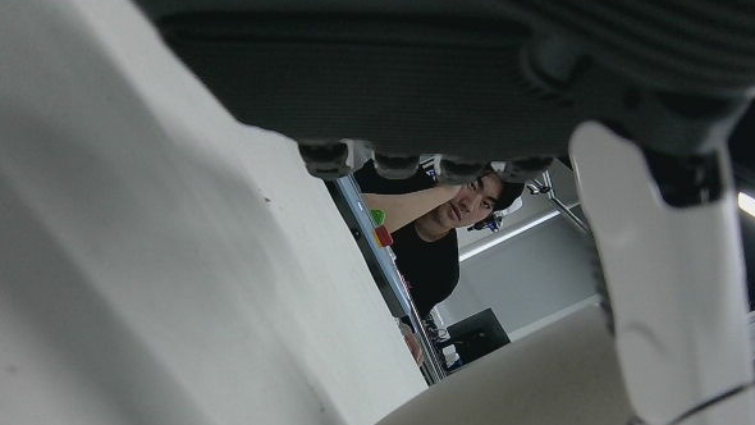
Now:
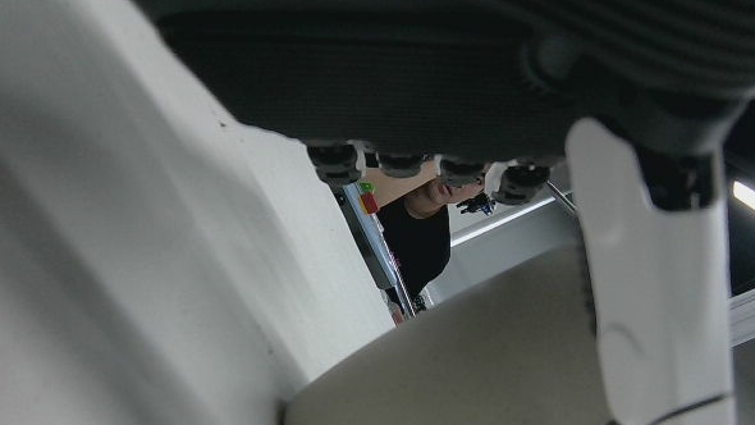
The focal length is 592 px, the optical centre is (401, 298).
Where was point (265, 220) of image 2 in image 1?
[303, 277]
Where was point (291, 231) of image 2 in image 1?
[322, 280]
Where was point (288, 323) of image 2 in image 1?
[329, 374]
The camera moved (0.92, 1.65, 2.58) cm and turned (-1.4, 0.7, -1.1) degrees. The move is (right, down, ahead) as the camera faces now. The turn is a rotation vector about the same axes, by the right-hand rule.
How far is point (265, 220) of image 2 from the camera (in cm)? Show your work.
Same point in image 1: (303, 277)
Lens distortion: small
Without the rotation = (303, 277) rotated by (1.4, -0.7, 1.1) degrees = (296, 260)
Parallax in y = 260 − 220 = 40 px
Pixels from centre = 260 − 298 = -38 px
Depth = (focal length × move down − pixels from centre × move ahead) ÷ parallax = (592 × 1.65 − (-38) × 2.58) ÷ 40 = (976.8 − (-98.04)) ÷ 40 = 1074.84 ÷ 40 = 26.9 cm
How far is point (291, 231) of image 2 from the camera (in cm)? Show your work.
Same point in image 1: (322, 280)
Lens distortion: small
Without the rotation = (322, 280) rotated by (1.4, -0.7, 1.1) degrees = (315, 264)
Parallax in y = 264 − 231 = 33 px
Pixels from centre = 264 − 298 = -34 px
Depth = (focal length × move down − pixels from centre × move ahead) ÷ parallax = (592 × 1.65 − (-34) × 2.58) ÷ 33 = (976.8 − (-87.72)) ÷ 33 = 1064.52 ÷ 33 = 32.3 cm
